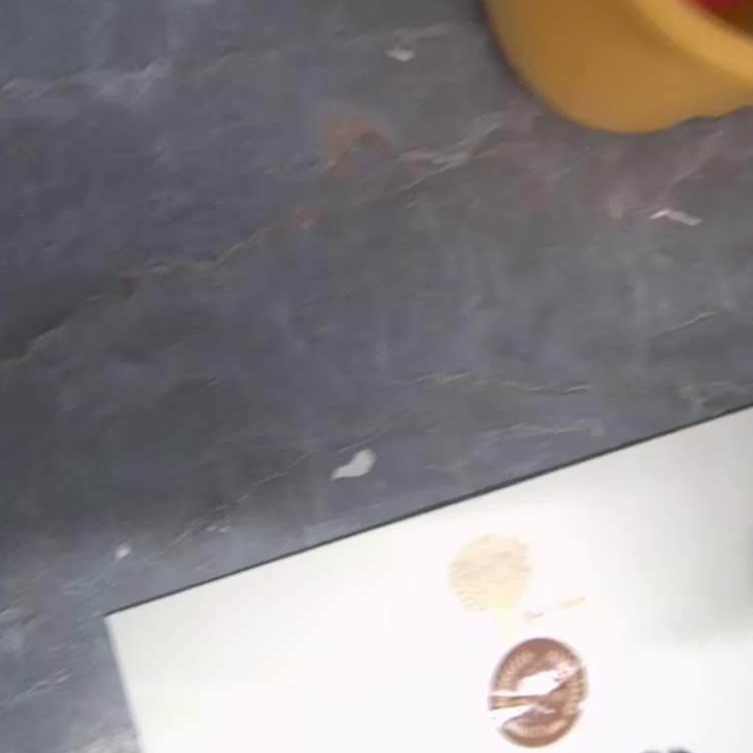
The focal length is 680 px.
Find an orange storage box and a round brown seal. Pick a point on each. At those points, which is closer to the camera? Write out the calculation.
Orange storage box: at (625, 54), depth ≈ 14.2 cm
Round brown seal: at (539, 690), depth ≈ 19.7 cm
Depths: 14.2 < 19.7
Closer: orange storage box
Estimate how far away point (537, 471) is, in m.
0.19
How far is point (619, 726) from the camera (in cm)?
20.2
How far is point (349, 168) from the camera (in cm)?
18.0
